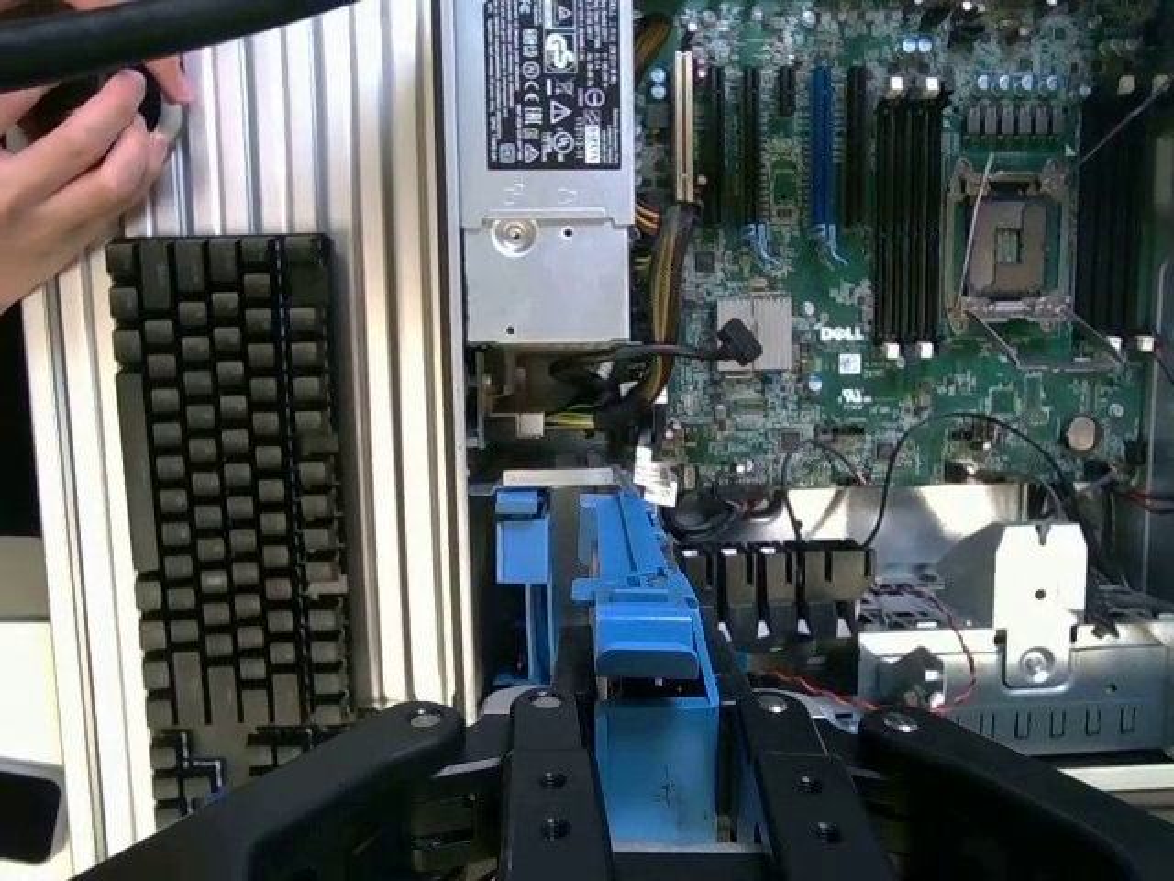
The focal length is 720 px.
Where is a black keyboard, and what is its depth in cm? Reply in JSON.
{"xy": [222, 338], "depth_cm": 40.4}
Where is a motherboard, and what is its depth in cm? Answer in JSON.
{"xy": [923, 169], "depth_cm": 42.2}
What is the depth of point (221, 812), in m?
0.084
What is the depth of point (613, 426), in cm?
36.5
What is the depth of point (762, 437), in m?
0.437
